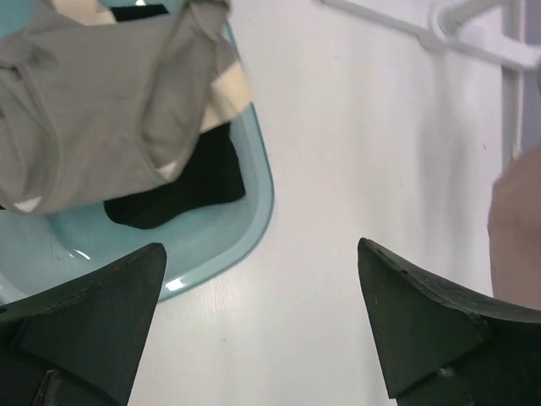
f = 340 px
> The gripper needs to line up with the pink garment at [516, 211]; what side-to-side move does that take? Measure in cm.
25.7 centimeters to the right
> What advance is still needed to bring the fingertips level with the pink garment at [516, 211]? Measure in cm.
13.1 centimeters
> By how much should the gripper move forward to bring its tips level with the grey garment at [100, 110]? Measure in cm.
14.4 centimeters
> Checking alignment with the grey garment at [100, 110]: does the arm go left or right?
Left
